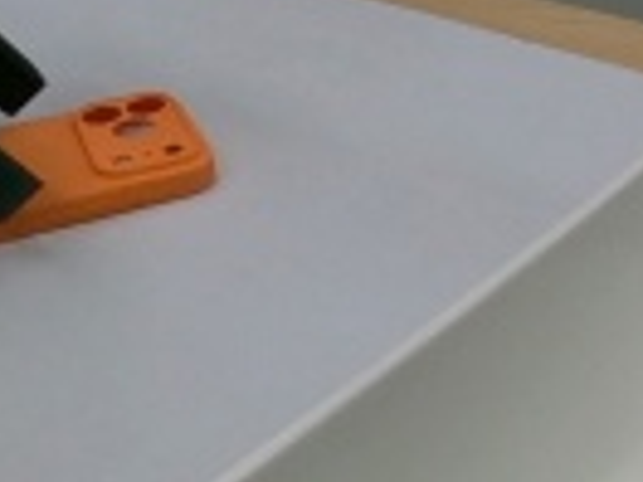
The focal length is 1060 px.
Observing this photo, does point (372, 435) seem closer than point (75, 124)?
Yes

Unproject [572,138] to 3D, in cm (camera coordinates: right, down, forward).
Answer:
(9.9, -4.0, 42.7)

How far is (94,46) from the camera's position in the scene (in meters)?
0.542

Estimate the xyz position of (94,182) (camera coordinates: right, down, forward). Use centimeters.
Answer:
(-8.5, -2.2, 39.7)

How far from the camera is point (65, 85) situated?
1.646 ft

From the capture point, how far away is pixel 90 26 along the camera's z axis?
0.564 m

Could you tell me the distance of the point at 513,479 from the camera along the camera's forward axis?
0.221m

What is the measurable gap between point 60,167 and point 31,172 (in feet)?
0.136

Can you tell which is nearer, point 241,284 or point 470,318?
point 470,318

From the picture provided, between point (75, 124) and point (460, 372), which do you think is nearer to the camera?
point (460, 372)

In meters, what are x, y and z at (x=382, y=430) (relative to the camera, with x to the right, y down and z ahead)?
(0.010, 0.031, 0.174)

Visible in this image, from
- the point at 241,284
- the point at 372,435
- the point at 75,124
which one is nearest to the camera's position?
the point at 372,435

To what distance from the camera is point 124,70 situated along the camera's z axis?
512mm

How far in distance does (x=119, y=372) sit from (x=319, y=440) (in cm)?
17.1

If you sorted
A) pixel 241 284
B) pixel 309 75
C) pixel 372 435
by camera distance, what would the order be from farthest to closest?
pixel 309 75, pixel 241 284, pixel 372 435

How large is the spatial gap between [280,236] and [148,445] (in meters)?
0.110

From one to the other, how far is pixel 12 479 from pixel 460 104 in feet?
0.846

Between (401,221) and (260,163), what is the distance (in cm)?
7.3

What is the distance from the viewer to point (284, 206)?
0.396 meters

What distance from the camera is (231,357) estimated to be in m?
0.323

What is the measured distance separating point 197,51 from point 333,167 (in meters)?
0.141

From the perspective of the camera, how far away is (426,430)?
7.28 inches

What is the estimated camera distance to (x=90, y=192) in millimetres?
392
